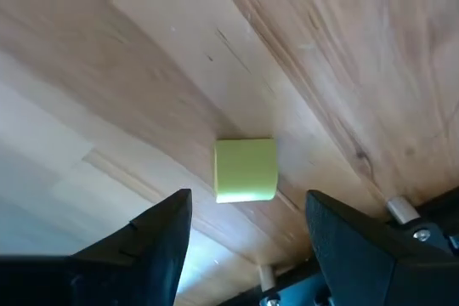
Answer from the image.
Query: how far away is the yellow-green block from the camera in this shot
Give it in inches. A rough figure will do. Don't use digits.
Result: five inches
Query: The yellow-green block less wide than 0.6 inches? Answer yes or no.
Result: no
